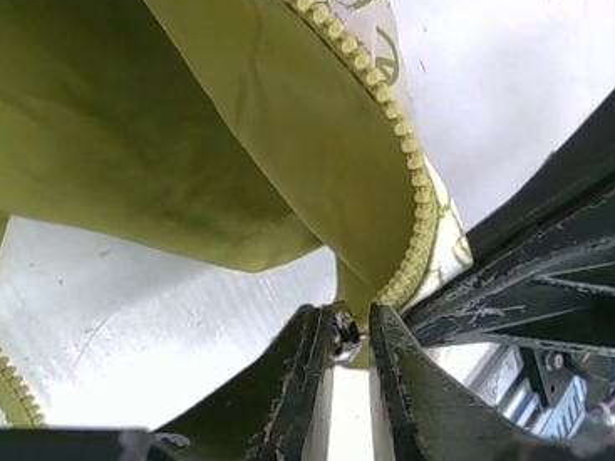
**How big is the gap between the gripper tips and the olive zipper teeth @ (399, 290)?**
14 mm

